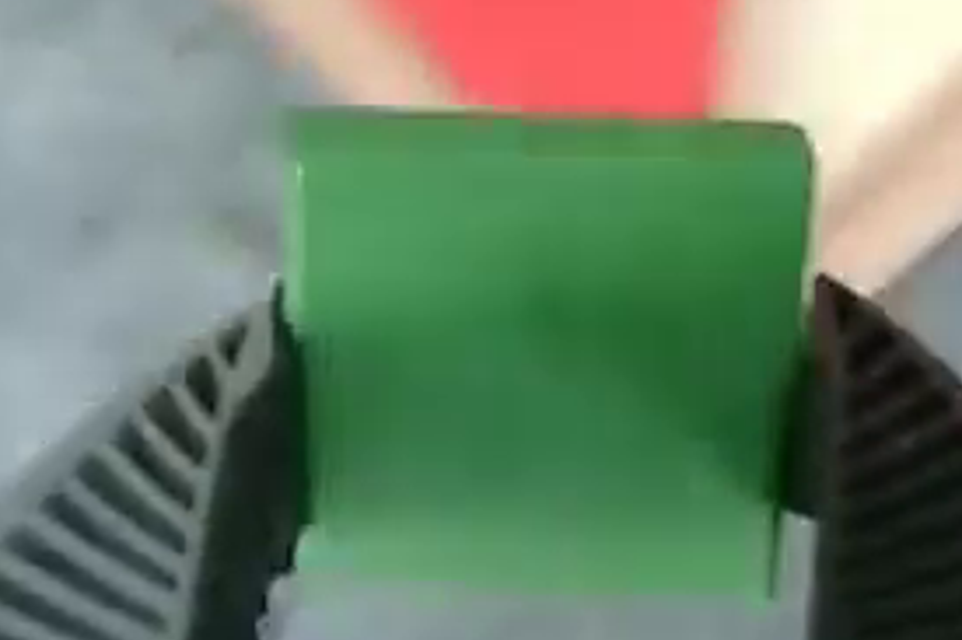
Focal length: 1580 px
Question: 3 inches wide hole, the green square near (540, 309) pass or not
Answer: Yes

